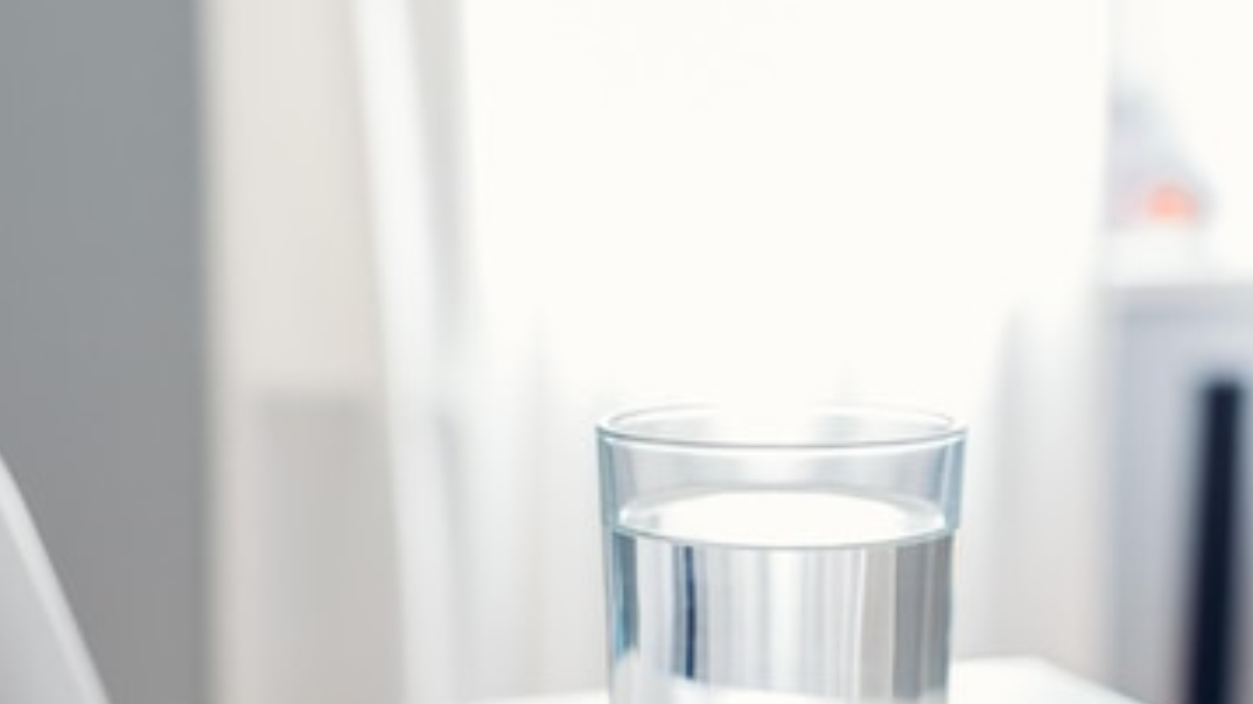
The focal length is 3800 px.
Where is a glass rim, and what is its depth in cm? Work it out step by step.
Location: (782, 425)
Edge pixels: (600, 425), (964, 429)
Size in pixels = sqrt((964 - 600)**2 + (429 - 425)**2) = 364 px
Physical size ~ 7.1 cm
Distance from the camera = focal length * physical size / size in pixels = 3800 * 7.1 / 364 = 74.1 cm
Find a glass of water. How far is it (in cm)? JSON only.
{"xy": [778, 646], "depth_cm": 69.0}
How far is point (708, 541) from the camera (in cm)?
69.1
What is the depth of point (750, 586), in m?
0.690
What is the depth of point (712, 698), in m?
0.694
